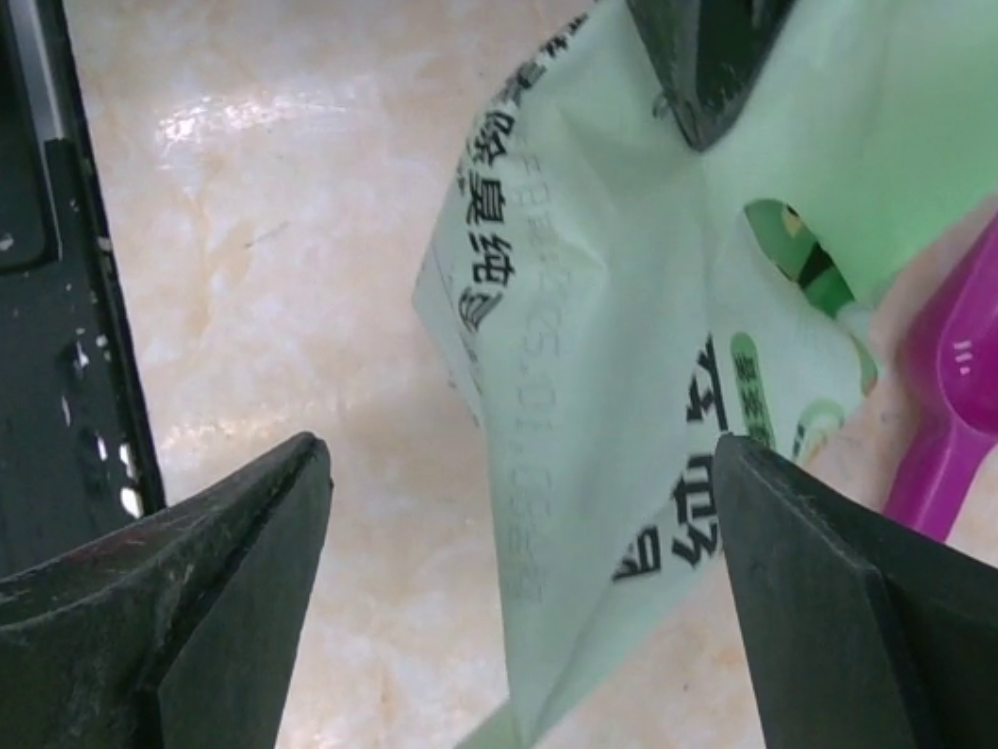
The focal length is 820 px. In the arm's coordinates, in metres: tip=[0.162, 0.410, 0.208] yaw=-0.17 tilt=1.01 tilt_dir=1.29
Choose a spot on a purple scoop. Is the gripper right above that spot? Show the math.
Purple scoop: pixel (995, 323)
Spot straight below the gripper: (521, 449)
Offset right in the picture ~ 0.231 m
Offset up in the picture ~ 0.055 m
Picture right, in the arm's axes = (cos(yaw), sin(yaw)) = (cos(-0.17), sin(-0.17)) = (0.986, -0.169)
Picture up, in the arm's axes = (-sin(yaw), cos(yaw)) = (0.169, 0.986)
Move = offset right * picture right + offset up * picture up = 0.231 * (0.986, -0.169) + 0.055 * (0.169, 0.986) = (0.237, 0.015) m
Goal = tip + move = (0.162, 0.410) + (0.237, 0.015) = (0.399, 0.425) m
Length of the move = sqrt(0.237**2 + 0.015**2) = 0.237 m
Lined up (within 0.02 m)? 0.237 >= 0.02, so no
